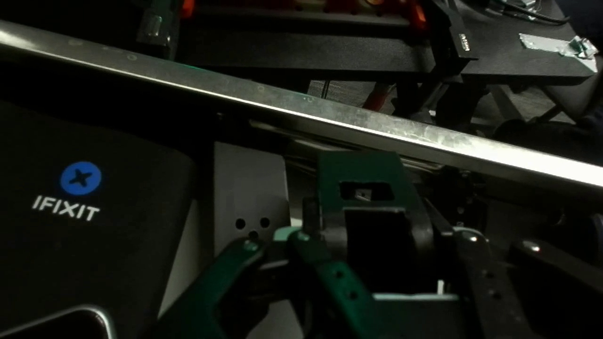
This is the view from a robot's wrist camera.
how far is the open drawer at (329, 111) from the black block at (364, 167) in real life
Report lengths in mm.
67 millimetres
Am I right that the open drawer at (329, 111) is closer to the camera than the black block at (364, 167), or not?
no
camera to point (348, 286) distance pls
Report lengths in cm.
9.1 centimetres
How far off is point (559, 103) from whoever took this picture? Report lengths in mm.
837 millimetres
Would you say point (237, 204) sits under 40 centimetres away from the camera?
yes
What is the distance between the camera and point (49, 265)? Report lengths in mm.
185 millimetres
